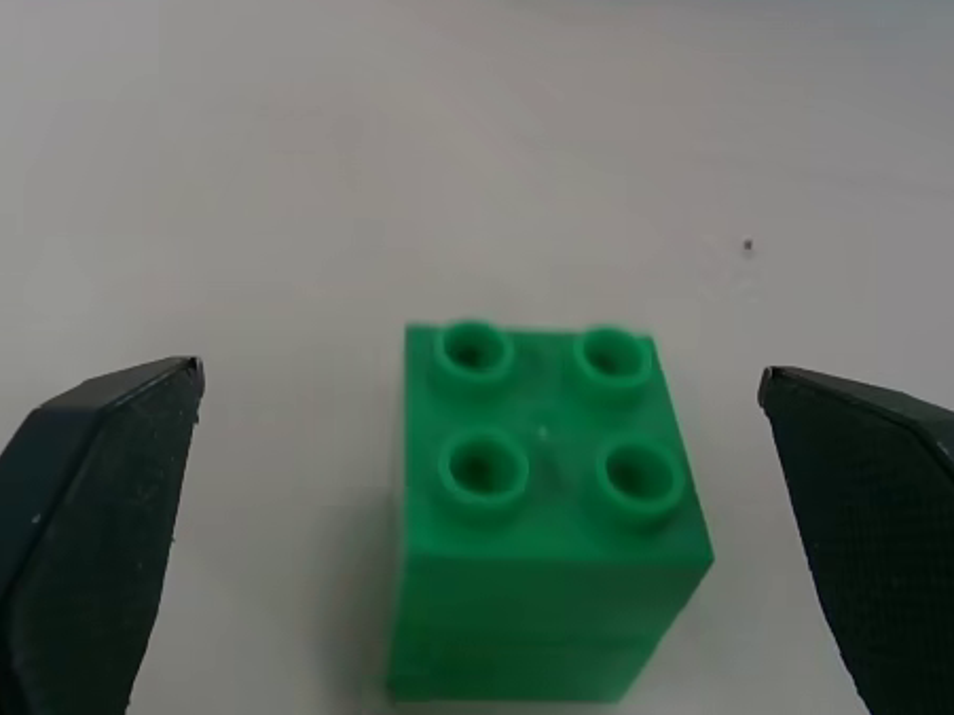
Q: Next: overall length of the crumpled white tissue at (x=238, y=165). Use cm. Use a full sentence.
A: I can't see the crumpled white tissue here.
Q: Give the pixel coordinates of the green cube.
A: (x=546, y=504)
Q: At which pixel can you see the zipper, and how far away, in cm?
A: I don't see the zipper anywhere in the frame.
